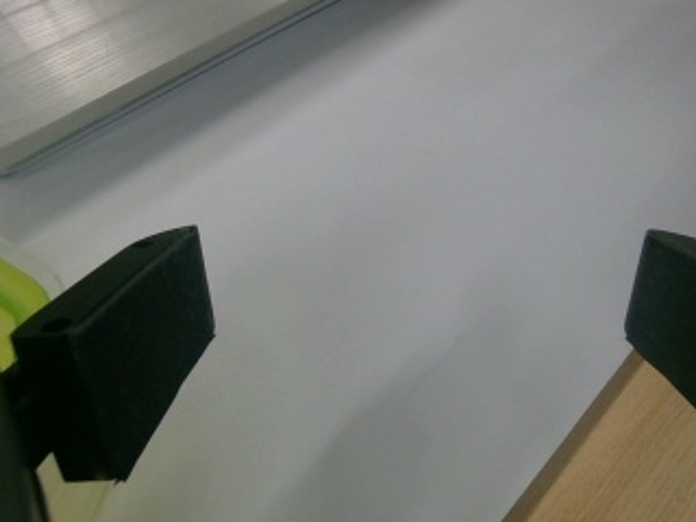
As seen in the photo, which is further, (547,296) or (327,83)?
(327,83)

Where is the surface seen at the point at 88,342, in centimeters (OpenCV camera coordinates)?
(-3.5, 1.1, 6.7)

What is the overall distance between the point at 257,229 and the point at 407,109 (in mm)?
99

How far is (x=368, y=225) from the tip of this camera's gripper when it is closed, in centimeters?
8.9

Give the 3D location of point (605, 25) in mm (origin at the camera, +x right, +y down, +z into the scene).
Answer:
(151, -139, 263)

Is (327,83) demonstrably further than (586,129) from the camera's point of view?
Yes

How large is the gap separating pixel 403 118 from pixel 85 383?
199 millimetres

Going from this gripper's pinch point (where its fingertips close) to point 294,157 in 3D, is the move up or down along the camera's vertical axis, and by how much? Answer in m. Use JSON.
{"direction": "up", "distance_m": 0.051}

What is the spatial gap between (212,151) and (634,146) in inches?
7.84

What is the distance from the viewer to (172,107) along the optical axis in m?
0.26

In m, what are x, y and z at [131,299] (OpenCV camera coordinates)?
(-0.034, 0.006, 0.077)

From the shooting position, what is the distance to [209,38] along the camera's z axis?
0.26m

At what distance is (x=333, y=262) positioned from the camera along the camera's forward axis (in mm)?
189

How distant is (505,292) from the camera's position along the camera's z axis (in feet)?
0.57

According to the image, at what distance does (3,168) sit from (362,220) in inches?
6.64

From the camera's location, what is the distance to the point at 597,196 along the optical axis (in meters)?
0.19

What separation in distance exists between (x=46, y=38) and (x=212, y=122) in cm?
11.7

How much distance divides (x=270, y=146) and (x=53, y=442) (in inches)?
7.11

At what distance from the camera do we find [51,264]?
0.20 meters

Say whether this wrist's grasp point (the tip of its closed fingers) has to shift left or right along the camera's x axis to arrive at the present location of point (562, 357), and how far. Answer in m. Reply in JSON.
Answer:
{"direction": "right", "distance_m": 0.054}

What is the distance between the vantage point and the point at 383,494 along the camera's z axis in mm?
139

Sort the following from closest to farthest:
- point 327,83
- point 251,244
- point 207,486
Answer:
point 207,486
point 251,244
point 327,83

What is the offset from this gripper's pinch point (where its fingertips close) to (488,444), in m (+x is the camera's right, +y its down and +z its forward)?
(0.024, 0.055, 0.033)

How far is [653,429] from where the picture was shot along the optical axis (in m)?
0.15

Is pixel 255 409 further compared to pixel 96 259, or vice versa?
pixel 96 259

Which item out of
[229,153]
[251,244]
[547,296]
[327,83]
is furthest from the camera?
[327,83]

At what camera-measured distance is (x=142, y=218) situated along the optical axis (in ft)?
0.70
